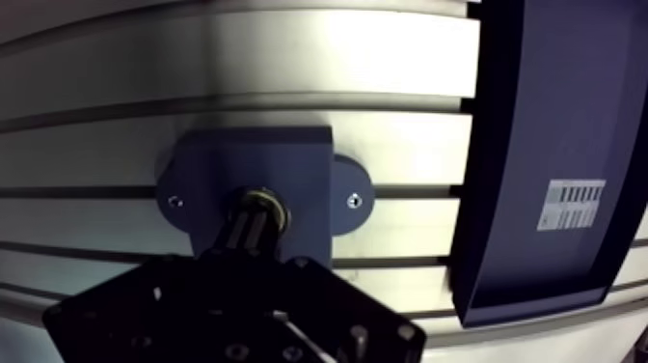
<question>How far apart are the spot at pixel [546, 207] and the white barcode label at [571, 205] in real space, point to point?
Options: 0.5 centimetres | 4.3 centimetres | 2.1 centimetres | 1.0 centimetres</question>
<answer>2.1 centimetres</answer>
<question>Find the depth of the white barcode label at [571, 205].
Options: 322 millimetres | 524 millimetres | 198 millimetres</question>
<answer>198 millimetres</answer>
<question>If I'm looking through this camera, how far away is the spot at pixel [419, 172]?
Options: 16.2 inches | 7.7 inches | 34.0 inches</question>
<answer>7.7 inches</answer>
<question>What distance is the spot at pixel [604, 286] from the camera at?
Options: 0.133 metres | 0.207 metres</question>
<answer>0.207 metres</answer>
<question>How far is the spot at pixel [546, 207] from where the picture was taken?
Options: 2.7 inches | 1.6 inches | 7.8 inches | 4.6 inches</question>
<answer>7.8 inches</answer>
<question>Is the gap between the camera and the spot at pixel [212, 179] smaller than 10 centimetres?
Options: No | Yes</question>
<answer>No</answer>
